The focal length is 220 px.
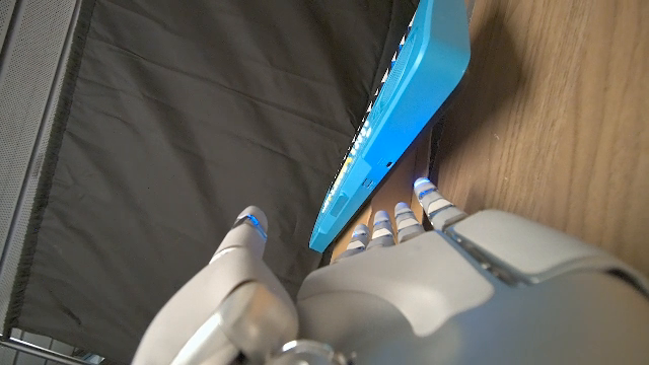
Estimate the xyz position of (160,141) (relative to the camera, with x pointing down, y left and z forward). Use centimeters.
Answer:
(-12.8, 44.1, 60.1)

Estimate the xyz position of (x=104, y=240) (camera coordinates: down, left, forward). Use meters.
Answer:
(0.117, 0.595, 0.606)

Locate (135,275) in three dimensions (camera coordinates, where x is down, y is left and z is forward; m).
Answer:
(0.204, 0.517, 0.611)

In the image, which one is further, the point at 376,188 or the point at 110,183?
the point at 110,183

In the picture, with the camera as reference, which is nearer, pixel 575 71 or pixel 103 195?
pixel 575 71

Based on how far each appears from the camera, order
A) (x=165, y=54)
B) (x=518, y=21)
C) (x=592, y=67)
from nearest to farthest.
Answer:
(x=592, y=67), (x=518, y=21), (x=165, y=54)

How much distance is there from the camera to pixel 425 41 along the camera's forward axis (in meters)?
0.147

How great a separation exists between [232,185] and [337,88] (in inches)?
14.62

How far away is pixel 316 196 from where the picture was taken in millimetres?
617

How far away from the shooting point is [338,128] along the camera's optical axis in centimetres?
61.2

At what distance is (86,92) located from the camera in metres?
0.594

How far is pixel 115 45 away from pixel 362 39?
0.654m

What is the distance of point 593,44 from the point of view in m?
0.142

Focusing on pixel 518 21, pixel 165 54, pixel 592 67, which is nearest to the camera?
pixel 592 67

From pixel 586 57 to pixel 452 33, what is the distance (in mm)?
83

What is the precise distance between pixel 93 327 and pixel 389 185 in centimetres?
85.4

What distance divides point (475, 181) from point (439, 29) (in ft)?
0.414

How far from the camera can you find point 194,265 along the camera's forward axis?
0.614 m

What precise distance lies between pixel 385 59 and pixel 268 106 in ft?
1.110

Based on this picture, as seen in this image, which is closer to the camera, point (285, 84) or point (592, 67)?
point (592, 67)

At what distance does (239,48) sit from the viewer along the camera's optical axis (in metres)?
0.599

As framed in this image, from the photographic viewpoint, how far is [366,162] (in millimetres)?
235

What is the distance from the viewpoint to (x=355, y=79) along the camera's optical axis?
2.001ft
